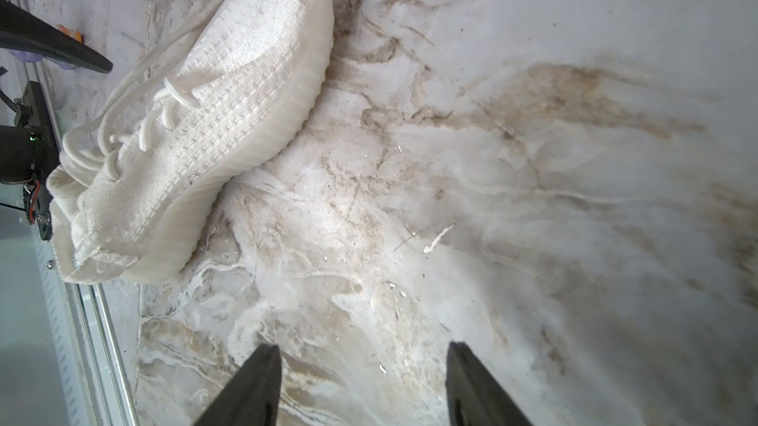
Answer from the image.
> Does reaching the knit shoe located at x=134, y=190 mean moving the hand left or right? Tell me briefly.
Left for the knit shoe.
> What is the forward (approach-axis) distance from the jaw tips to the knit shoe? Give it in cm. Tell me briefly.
Something like 9.0 cm.
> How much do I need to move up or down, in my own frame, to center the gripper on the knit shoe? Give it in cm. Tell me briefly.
0.6 cm up in the wrist view.
